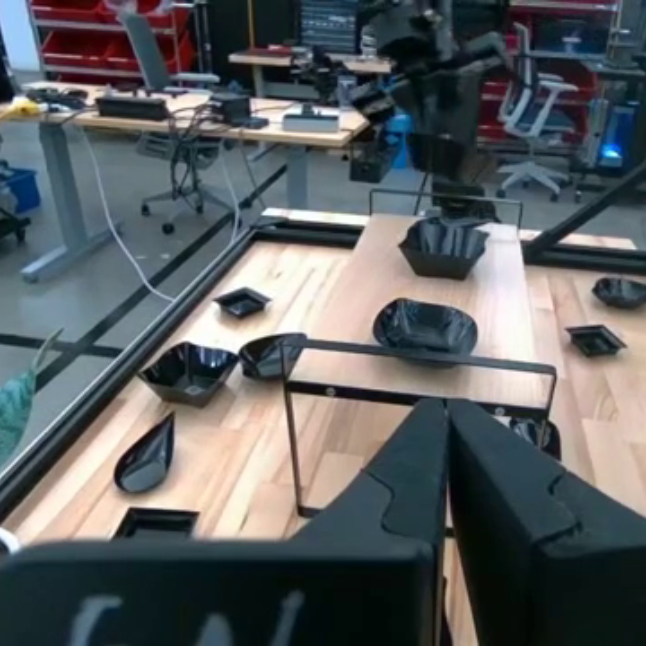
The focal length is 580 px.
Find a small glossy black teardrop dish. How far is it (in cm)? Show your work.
Location: (146, 460)
Edges: (121, 489), (173, 437)
Size in pixels = √((173 − 121)² + (489 − 437)²) = 74 px
Actual size ≈ 6.6 cm
Distance = focal length × actual size / size in pixels = 580 × 6.6 / 74 = 51.7 cm
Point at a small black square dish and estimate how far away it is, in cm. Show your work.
Location: (189, 370)
Edges: (162, 399), (213, 348)
Size in pixels = √((213 − 162)² + (399 − 348)²) = 72 px
Actual size ≈ 8.4 cm
Distance = focal length × actual size / size in pixels = 580 × 8.4 / 72 = 67.7 cm
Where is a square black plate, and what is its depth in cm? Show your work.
Location: (149, 523)
Edges: (121, 523), (194, 523)
Size in pixels = 194 − 121 = 73 px
Actual size ≈ 6.1 cm
Distance = focal length × actual size / size in pixels = 580 × 6.1 / 73 = 48.5 cm
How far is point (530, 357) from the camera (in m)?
0.488
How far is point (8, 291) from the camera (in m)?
2.568
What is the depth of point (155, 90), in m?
2.821
